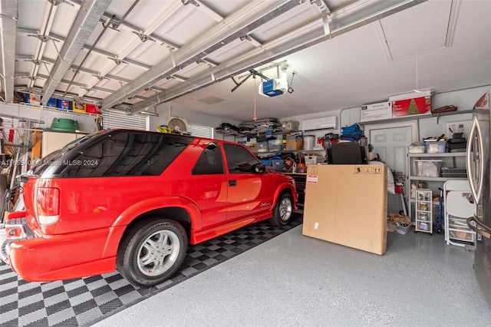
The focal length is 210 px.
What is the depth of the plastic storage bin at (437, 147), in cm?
400.0
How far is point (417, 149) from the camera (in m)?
4.145
